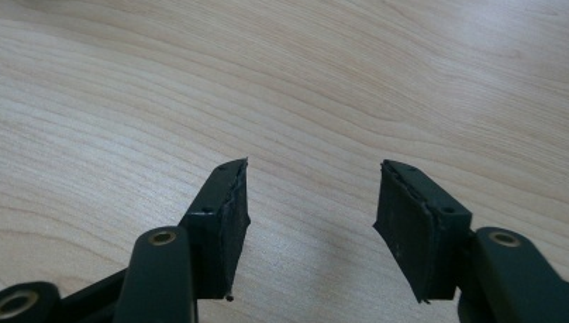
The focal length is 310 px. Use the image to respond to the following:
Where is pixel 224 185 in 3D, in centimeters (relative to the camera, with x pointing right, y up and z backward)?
(-1.6, -0.6, -8.2)

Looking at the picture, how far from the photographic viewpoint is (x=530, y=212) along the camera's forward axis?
0.469ft

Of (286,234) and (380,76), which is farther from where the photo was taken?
(380,76)

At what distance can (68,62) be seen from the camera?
15.7cm

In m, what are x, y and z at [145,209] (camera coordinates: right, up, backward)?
(-0.057, -0.020, -0.126)

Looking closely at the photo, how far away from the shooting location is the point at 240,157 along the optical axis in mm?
142

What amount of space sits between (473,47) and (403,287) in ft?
0.533

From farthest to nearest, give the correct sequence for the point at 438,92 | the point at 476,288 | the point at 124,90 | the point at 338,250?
the point at 438,92 > the point at 124,90 > the point at 338,250 > the point at 476,288

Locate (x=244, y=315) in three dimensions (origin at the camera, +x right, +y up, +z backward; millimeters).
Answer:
(-15, -56, -112)

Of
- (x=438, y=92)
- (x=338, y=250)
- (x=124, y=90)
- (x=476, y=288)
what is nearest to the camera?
(x=476, y=288)

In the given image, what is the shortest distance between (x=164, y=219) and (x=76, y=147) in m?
0.053

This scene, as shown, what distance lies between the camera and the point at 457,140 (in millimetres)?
159

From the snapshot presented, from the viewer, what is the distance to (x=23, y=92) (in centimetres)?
14.6

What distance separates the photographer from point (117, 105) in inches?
5.82

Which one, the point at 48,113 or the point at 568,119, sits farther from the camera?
the point at 568,119

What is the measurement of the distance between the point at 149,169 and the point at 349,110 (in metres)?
0.101

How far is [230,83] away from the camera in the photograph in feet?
0.527

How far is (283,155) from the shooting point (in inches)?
5.67

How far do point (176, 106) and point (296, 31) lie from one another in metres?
0.086

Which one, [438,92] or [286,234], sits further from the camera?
[438,92]

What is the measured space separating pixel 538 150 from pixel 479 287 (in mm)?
140

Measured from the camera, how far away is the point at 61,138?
0.137 metres
